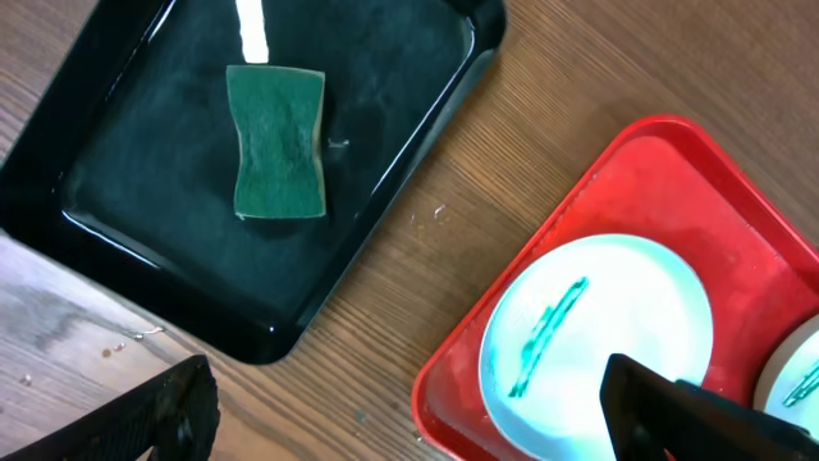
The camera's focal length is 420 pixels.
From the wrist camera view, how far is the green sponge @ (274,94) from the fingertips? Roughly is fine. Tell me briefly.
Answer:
The distance from the fingertips to the green sponge @ (274,94) is 20cm.
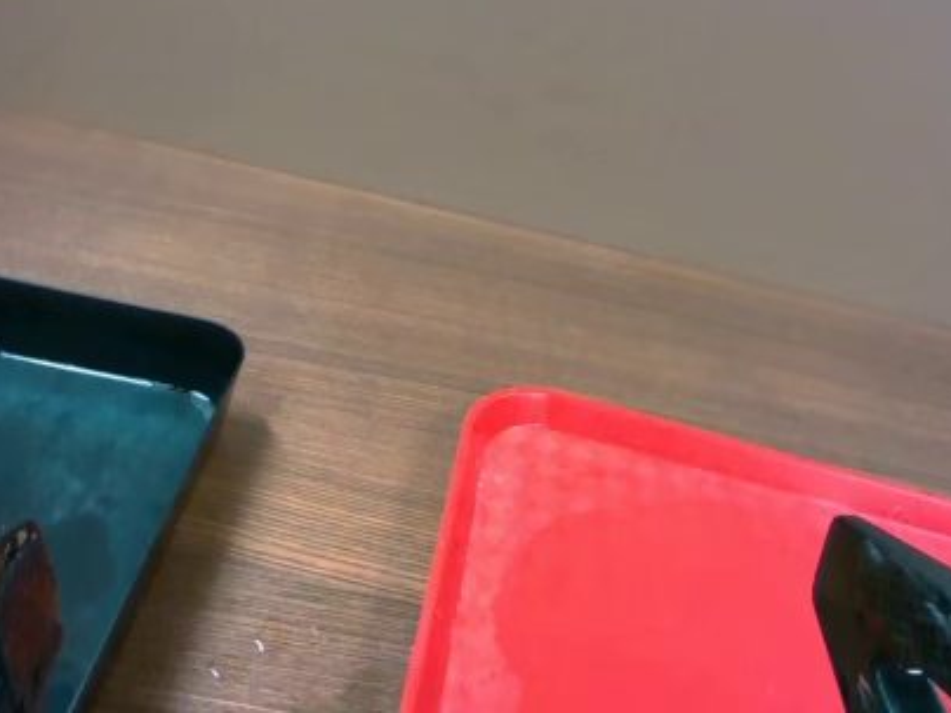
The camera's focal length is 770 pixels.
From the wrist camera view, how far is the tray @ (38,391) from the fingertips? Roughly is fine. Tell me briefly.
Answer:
The distance from the fingertips to the tray @ (38,391) is 30cm.
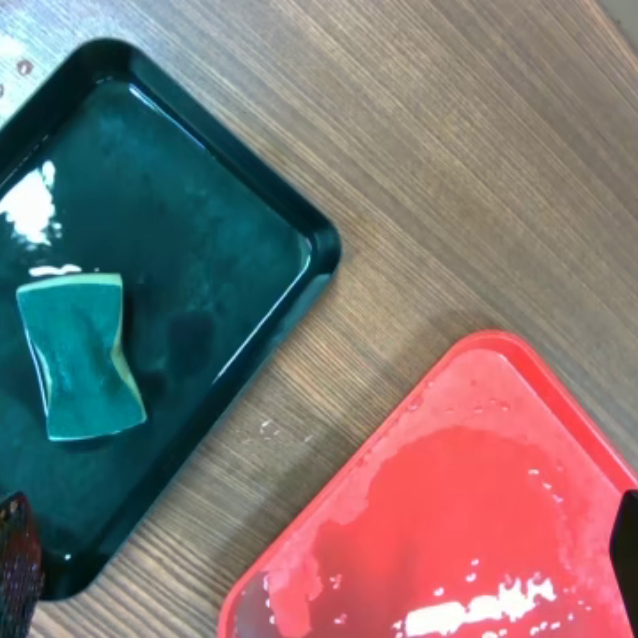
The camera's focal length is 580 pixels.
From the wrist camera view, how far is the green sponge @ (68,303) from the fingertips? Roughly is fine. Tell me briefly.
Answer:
The distance from the fingertips to the green sponge @ (68,303) is 26cm.
